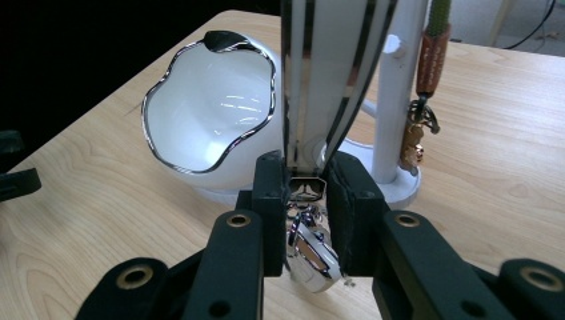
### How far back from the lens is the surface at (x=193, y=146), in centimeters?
It's 28.3 centimeters away.

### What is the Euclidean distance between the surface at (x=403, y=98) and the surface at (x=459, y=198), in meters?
0.113 meters or so.

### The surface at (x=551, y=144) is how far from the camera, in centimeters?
Roughly 24.4 centimeters from the viewpoint.

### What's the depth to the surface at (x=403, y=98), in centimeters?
Close to 17.3 centimeters.

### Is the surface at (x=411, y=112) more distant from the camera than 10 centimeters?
yes

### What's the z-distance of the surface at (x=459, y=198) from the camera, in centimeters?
23.1 centimeters, roughly.

